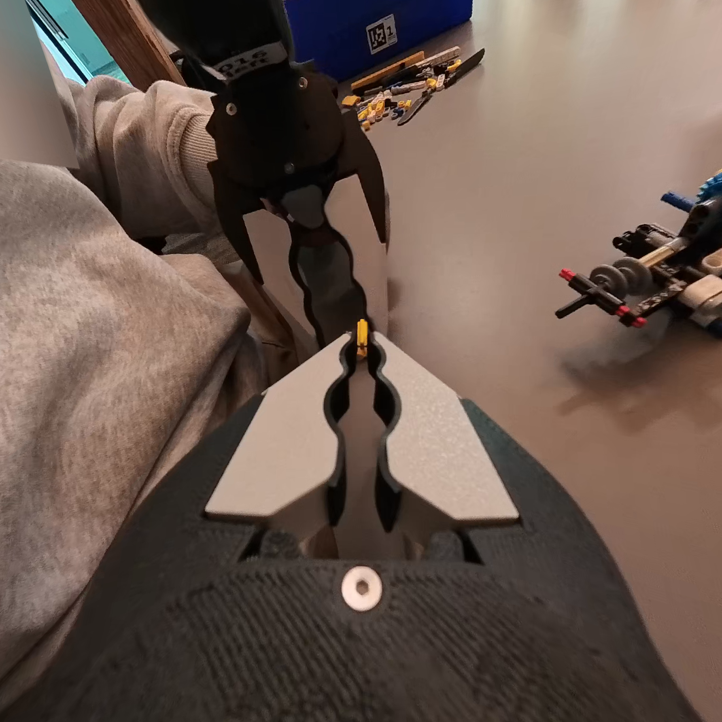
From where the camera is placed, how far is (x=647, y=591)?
0.384 feet

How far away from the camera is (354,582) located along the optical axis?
0.168 ft

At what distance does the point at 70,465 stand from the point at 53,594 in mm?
49

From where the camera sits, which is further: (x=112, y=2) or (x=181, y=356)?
(x=112, y=2)

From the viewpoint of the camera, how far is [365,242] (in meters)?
0.19

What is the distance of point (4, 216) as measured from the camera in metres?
0.18

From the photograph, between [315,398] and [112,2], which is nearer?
[315,398]

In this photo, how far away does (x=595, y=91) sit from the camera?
28.8 cm

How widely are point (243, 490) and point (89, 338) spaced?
167 millimetres

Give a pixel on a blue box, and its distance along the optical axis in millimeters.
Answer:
(374, 12), 437 millimeters

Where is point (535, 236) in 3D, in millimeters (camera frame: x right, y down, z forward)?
(119, -85, 223)

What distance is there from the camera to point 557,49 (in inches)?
13.67

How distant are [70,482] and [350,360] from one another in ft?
0.44

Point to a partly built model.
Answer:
(656, 285)

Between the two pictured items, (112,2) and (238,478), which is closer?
(238,478)

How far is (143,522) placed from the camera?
0.205 ft

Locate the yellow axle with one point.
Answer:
[361, 332]

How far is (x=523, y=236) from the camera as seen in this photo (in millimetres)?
226

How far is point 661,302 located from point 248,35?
0.643 feet

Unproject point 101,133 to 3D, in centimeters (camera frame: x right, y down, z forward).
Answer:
(-22.8, -19.9, 29.0)
